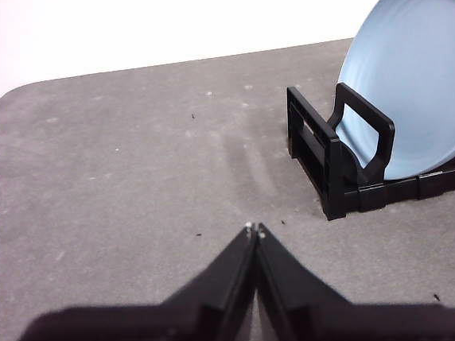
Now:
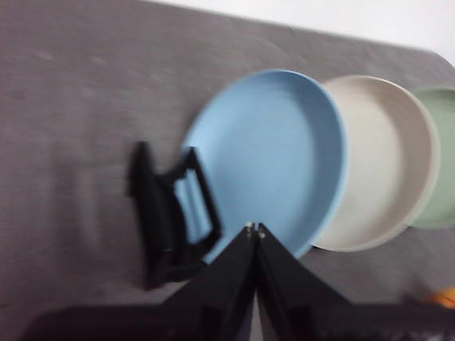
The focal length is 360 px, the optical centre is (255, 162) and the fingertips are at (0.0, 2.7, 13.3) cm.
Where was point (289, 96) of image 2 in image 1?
out of view
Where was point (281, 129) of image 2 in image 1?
[434, 25]
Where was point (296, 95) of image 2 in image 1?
out of view
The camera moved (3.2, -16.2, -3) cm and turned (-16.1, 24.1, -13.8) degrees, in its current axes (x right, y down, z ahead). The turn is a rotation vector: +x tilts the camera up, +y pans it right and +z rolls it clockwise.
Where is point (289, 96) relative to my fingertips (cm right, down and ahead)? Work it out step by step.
In image 1: out of view, so can't triangulate
Estimated depth ≈ 36.9 cm
Right of the camera = (x − centre x) × depth ÷ focal length = (289 − 255) × 36.9 ÷ 360 = 3.5 cm
Down from the camera = (y − centre y) × depth ÷ focal length = (96 − 162) × 36.9 ÷ 360 = -6.8 cm
Offset = (right, down, depth) − fingertips = (3.5, -6.8, 36.9) − (0.0, 2.7, 13.3) = (3.5, -9.5, 23.6) cm
If I closed now, would that point be between the fingertips? no
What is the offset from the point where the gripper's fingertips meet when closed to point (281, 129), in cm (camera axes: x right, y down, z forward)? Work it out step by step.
In image 1: (434, 25)
Lens distortion: small
Corrected for the turn = (434, 25) rotated by (16.1, -24.1, 13.8) degrees = (320, -47)
Disparity in y = -47 − 129 = -176 px
Pixels from centre = -47 − 162 = -209 px
Depth = (focal length × move down − pixels from centre × move ahead) ÷ disparity = (360 × (-16.2) − (-209) × (-3)) ÷ (-176) = (-5832 − 627) ÷ (-176) = -6459 ÷ (-176) = 36.7 cm
Right of the camera = (x − centre x) × depth ÷ focal length = (281 − 255) × 36.7 ÷ 360 = 2.7 cm
Down from the camera = (y − centre y) × depth ÷ focal length = (129 − 162) × 36.7 ÷ 360 = -3.4 cm
Offset = (right, down, depth) − fingertips = (2.7, -3.4, 36.7) − (0.0, 2.7, 13.3) = (2.7, -6.1, 23.4) cm
If I closed now, would that point be between the fingertips? no
